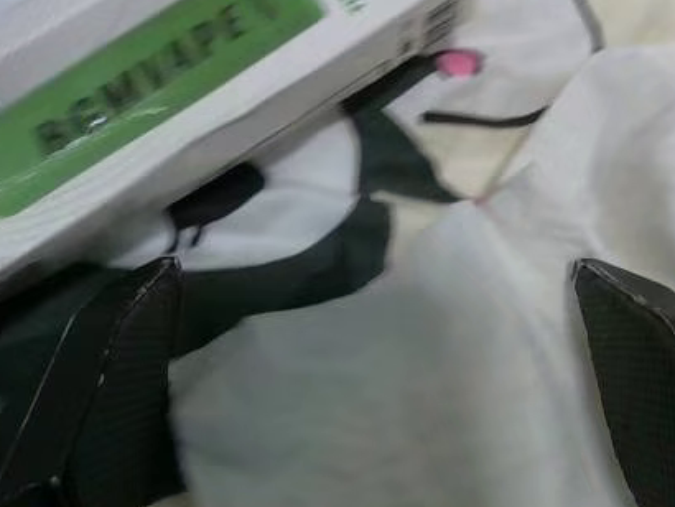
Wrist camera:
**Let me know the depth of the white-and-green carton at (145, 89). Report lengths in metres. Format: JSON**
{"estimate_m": 0.107}

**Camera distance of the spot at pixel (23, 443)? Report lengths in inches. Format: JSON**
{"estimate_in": 2.7}

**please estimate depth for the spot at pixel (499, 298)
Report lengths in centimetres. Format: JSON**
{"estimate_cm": 10.6}

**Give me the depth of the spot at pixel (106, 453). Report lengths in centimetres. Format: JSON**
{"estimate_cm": 7.5}

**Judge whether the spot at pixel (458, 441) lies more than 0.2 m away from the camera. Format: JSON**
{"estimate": false}

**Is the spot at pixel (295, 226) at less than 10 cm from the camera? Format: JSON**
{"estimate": false}

